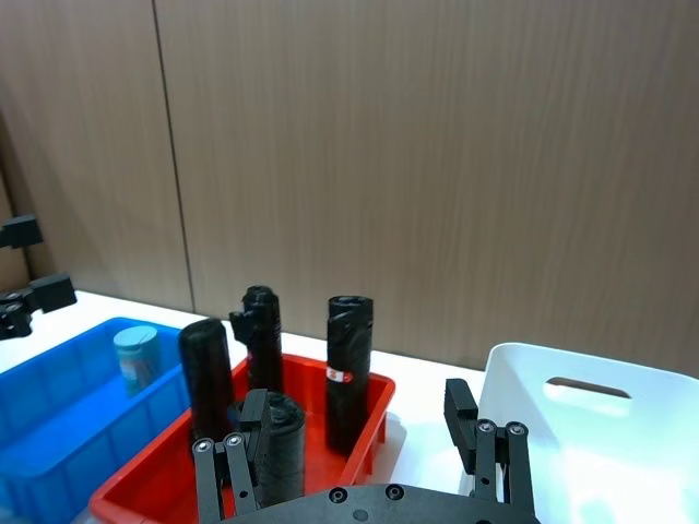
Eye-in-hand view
> What is the distance between the camera and the surface at (91, 36)?
A. 98 cm B. 64 cm
B
> How far away from the viewer does the jar at (140, 355) sit?
A. 51 cm B. 30 cm
A
> What's the depth of the surface at (388, 190) in this frame?
A. 57 cm B. 34 cm
A
> Compute the norm of the vector from the jar at (140, 355) to the surface at (614, 66).
A. 18 cm B. 61 cm C. 33 cm
B
> The surface at (32, 451) is how far from the camera?
A. 79 cm B. 45 cm C. 26 cm D. 15 cm
B
> Relative to the surface at (248, 419), how far back does the surface at (350, 228) sit?
A. 46 cm B. 83 cm
A
> Determine the distance from the surface at (248, 419) to the surface at (388, 190).
A. 46 cm B. 218 cm C. 100 cm
A
> How much distance separates the camera from the surface at (614, 66)?
A. 44 cm B. 24 cm
A
